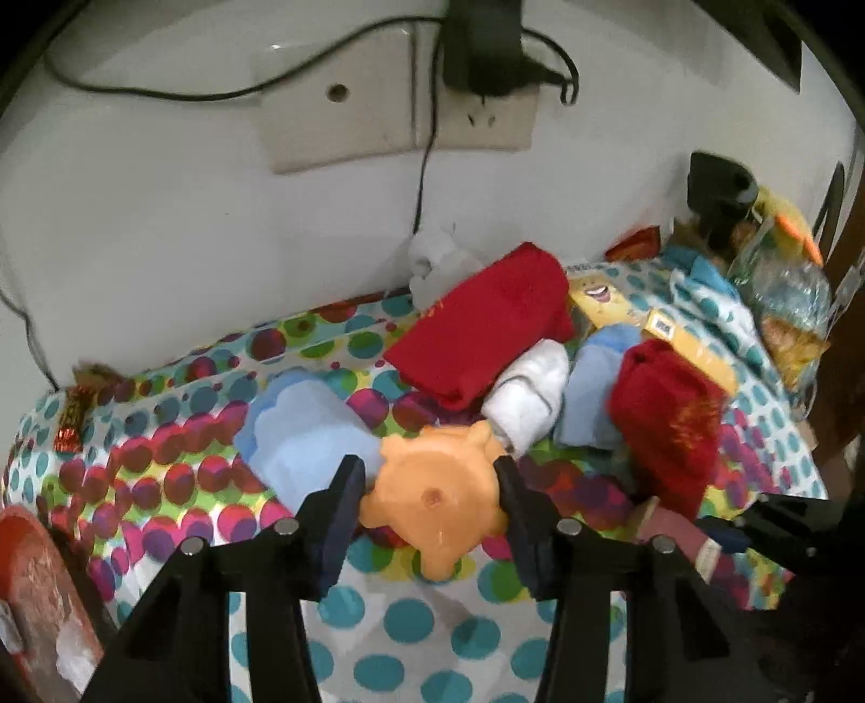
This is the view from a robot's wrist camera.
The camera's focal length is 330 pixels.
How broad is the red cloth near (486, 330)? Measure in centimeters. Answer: Maybe 5.0 centimeters.
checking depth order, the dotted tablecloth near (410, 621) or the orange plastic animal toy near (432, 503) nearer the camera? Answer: The closer one is the orange plastic animal toy.
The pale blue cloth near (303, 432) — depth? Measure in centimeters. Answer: The depth is 15.1 centimeters.
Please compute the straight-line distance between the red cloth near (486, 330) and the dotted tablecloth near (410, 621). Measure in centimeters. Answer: 15.3 centimeters
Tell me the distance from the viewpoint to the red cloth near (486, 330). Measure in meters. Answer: Depth: 0.168 meters.
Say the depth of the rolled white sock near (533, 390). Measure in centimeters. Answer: The camera is 16.7 centimeters from the rolled white sock near (533, 390).
